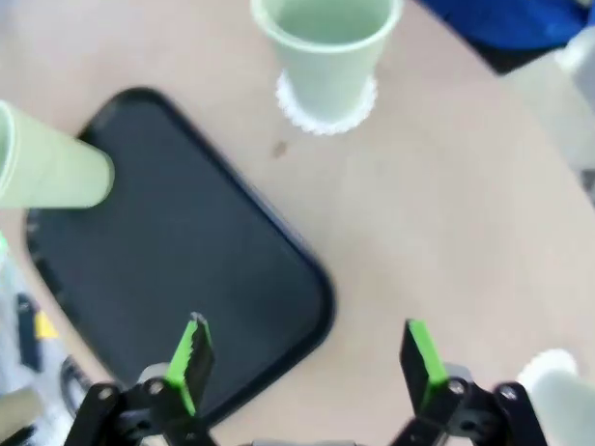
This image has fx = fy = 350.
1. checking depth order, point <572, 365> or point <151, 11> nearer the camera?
point <572, 365>
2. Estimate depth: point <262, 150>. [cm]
34
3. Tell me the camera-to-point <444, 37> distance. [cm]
33
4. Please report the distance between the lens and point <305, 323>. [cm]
32
